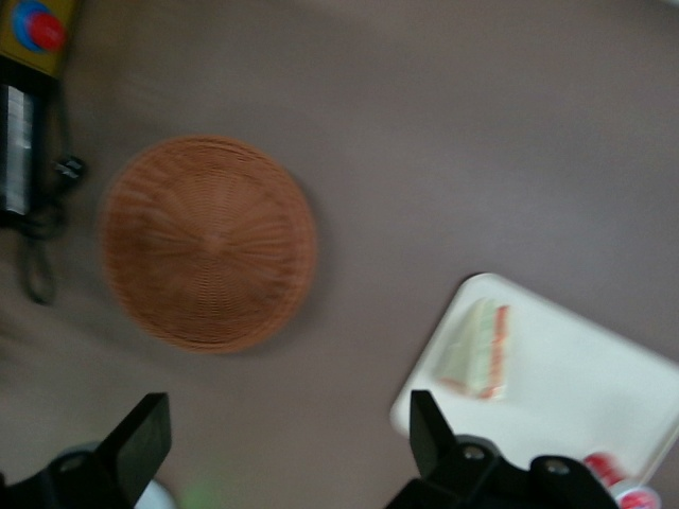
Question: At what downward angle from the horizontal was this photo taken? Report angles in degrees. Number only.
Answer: 83

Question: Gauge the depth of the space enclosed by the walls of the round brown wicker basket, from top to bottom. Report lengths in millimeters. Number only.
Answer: 46

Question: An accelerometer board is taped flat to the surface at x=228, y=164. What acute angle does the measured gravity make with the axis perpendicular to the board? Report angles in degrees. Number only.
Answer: 50

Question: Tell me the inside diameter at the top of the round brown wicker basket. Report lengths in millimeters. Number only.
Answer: 274

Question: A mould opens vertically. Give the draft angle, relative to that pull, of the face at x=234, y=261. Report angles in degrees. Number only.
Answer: 89

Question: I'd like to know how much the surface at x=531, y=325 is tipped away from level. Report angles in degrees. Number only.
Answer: 0

